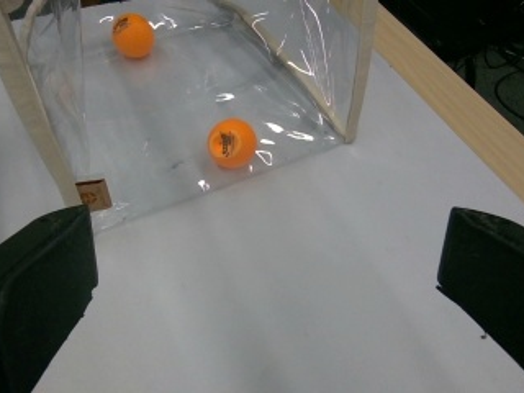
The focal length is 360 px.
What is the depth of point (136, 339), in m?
0.227
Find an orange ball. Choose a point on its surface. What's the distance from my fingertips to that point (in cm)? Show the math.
Where the fingertips would meet: at (265, 216), depth ≈ 11.2 cm
Orange ball: at (131, 30), depth ≈ 33.9 cm
Ahead = object depth − fingertip depth = 33.9 − 11.2 = 22.7 cm
Right of the fingertips ≈ -10.9 cm
Down from the fingertips ≈ -16.5 cm
Straight-line distance = √(ahead² + right² + down²) = √(22.7² + (-10.9)² + (-16.5)²) = 30.1 cm
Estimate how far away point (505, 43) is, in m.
1.492
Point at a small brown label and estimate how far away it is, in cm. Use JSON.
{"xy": [94, 192], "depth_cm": 22.6}
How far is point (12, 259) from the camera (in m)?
0.060
